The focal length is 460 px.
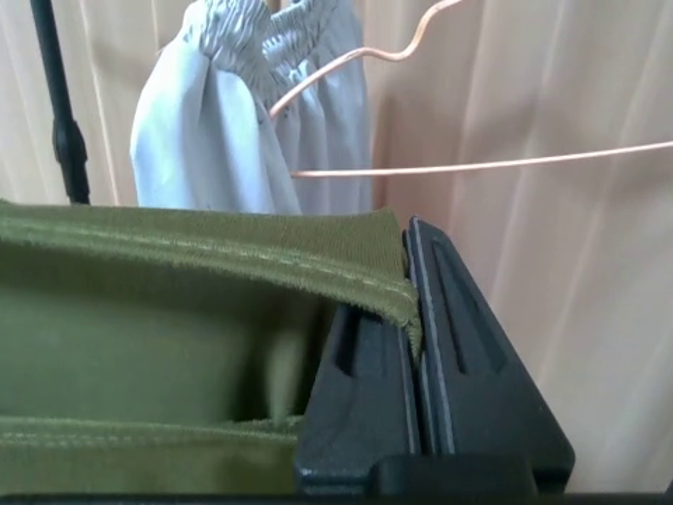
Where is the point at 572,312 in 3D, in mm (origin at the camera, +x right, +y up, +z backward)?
(299, -75, -552)

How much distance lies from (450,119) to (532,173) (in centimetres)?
11.1

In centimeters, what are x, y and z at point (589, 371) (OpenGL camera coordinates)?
(33.5, -15.7, -57.6)

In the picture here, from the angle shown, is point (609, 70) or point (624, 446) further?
point (624, 446)

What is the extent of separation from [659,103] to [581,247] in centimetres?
17.2

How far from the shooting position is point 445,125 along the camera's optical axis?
0.52 metres

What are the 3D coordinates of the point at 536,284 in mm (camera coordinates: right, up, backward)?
(252, -40, -555)

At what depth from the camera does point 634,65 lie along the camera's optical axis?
42.7 cm

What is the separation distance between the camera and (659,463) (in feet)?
1.95

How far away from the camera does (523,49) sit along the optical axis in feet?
1.50

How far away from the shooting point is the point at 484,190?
53.3cm

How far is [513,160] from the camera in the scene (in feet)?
1.66

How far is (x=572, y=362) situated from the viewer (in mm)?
581

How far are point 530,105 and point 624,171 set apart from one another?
125 mm

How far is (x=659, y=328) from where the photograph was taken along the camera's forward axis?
0.52 meters

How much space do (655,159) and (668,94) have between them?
0.07 metres

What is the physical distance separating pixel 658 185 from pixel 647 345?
20.4 centimetres

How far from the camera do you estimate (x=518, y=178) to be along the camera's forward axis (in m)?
0.51

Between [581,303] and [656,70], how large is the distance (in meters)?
0.27
